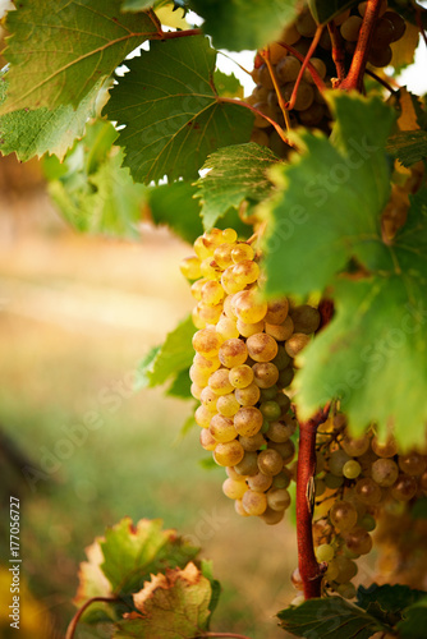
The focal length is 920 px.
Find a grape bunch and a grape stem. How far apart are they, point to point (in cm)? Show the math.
Grape bunch: at (244, 372), depth ≈ 50.2 cm
Grape stem: at (307, 505), depth ≈ 50.0 cm
Offset in the image plane ≈ 8.0 cm
Depth offset = 50.2 − 50.0 = 0.2 cm
Total distance = √(offset in the image plane² + depth offset²) = √(8.0² + 0.2²) = 8.0 cm
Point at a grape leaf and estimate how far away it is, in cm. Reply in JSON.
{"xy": [329, 197], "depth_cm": 40.3}
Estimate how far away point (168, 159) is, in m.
0.578
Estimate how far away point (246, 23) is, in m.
0.428
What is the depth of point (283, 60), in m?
0.567
